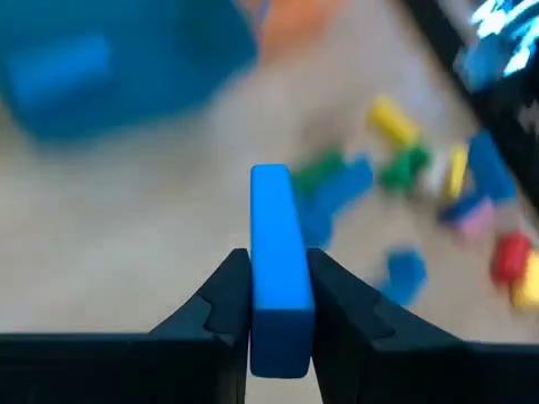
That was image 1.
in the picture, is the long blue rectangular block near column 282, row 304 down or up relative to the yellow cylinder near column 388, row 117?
down
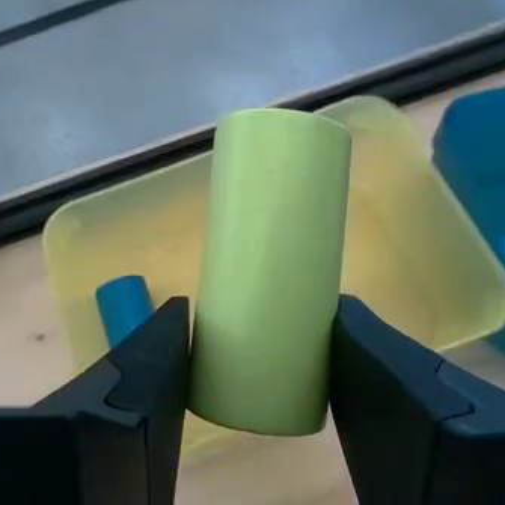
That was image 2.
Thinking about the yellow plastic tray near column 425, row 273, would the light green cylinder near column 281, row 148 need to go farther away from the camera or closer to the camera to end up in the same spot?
farther
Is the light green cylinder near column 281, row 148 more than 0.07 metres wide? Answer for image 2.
No.
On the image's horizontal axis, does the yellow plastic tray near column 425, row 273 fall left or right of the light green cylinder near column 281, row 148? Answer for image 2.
right
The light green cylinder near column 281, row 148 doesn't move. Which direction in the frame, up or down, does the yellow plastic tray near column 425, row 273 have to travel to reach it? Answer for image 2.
up
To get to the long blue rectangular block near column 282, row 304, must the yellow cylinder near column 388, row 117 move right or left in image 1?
left
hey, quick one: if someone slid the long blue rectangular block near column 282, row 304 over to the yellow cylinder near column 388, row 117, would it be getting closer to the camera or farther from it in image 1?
farther
